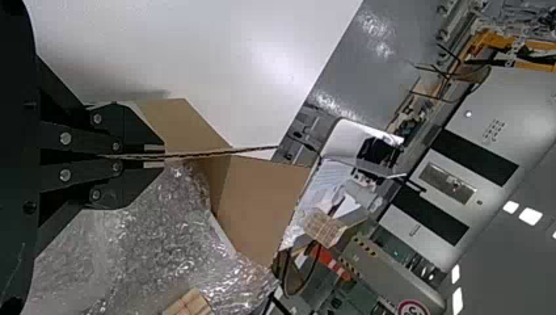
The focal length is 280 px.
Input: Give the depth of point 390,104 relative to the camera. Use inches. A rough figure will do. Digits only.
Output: 148
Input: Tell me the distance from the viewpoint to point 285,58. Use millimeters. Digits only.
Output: 435
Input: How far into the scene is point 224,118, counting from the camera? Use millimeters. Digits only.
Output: 411
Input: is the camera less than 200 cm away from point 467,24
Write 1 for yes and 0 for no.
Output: 0
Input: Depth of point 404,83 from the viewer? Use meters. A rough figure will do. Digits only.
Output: 3.71
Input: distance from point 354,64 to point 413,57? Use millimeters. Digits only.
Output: 1423
